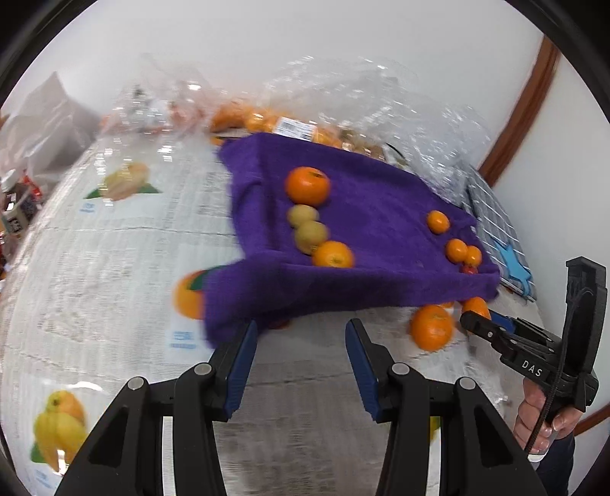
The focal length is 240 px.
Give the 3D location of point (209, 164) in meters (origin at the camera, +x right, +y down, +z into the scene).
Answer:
(-0.108, -0.117, 0.243)

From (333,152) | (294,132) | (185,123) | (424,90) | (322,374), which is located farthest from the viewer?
(424,90)

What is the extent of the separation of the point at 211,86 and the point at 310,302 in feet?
1.396

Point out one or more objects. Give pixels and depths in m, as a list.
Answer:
- tablecloth [114, 248]: 0.143 m
- purple towel [362, 213]: 0.265 m

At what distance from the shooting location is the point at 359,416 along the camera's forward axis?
0.420 ft

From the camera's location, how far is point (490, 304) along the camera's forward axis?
0.258 metres

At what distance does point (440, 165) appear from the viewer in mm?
341

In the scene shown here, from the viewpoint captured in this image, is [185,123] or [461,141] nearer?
[185,123]

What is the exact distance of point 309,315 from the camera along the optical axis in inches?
6.58

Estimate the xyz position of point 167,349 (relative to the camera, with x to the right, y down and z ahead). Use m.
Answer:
(-0.080, 0.052, 0.118)

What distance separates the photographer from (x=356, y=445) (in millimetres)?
113

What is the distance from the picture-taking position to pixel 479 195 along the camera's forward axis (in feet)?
1.324

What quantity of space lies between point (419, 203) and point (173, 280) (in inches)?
14.31

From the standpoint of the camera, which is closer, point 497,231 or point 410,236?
point 410,236

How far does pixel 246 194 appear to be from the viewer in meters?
0.173

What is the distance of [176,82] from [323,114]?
0.249 meters

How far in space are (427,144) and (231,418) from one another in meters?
0.467

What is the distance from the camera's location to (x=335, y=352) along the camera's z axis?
155 millimetres
